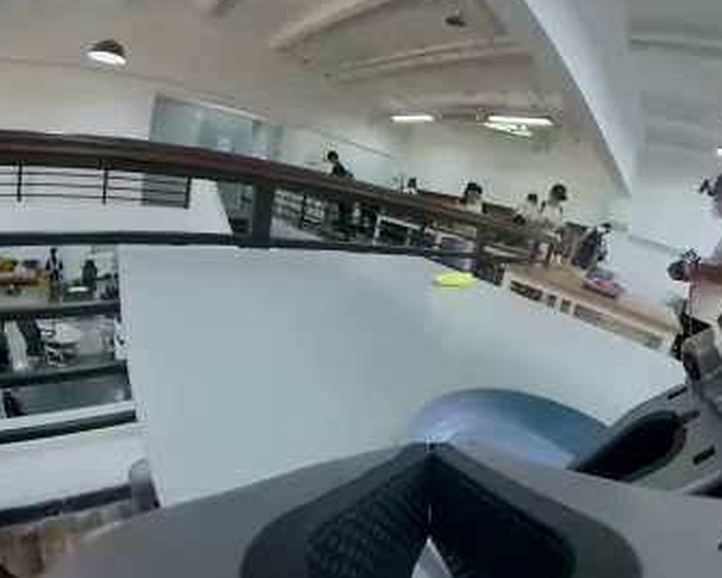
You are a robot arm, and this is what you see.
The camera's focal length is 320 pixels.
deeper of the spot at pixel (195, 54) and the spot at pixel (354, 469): the spot at pixel (195, 54)
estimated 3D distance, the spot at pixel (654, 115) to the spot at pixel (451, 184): 3.82 m
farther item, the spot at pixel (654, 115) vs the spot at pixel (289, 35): the spot at pixel (289, 35)
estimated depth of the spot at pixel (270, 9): 4.44 m
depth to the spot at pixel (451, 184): 6.10 m
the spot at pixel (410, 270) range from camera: 1.02 m
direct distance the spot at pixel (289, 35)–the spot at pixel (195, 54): 1.75 m
